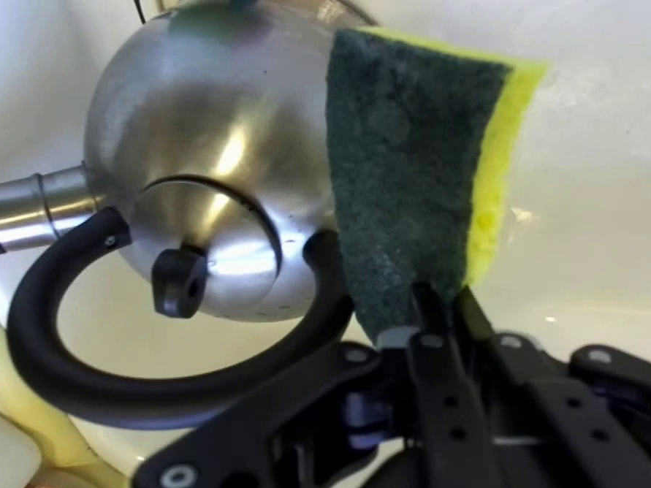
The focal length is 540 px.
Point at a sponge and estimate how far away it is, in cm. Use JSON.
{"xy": [429, 99], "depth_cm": 13.9}
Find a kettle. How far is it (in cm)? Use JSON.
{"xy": [195, 192], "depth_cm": 23.7}
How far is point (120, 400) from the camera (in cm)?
17.9
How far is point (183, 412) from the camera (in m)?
0.18
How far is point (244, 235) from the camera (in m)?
0.24
